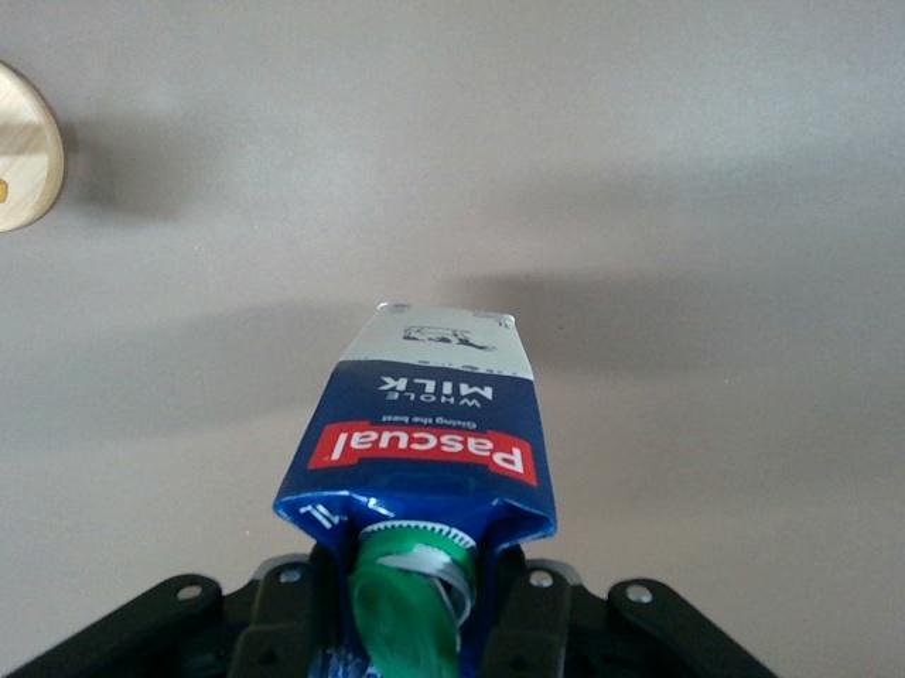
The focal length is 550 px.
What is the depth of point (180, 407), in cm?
47.9
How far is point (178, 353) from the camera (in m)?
0.47
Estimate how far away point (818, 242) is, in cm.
44.3
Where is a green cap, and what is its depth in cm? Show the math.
Location: (406, 625)
Endpoints: (350, 593), (453, 610)
Size in the image = sqrt((453 - 350)**2 + (610 - 593)**2) = 104 px
Actual size ~ 2.3 cm
Depth = focal length * actual size / size in the image = 550 * 2.3 / 104 = 12.2 cm
